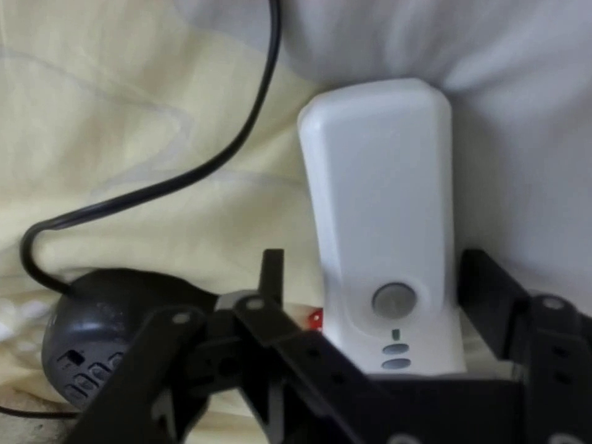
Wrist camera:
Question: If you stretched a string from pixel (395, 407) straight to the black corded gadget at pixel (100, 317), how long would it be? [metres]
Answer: 0.151 metres

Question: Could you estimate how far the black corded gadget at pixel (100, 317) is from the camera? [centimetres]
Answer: 19.0 centimetres

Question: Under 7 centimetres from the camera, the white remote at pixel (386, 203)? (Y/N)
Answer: N

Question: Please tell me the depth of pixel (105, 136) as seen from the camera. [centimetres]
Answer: 16.8 centimetres

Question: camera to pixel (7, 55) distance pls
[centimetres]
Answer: 15.6 centimetres

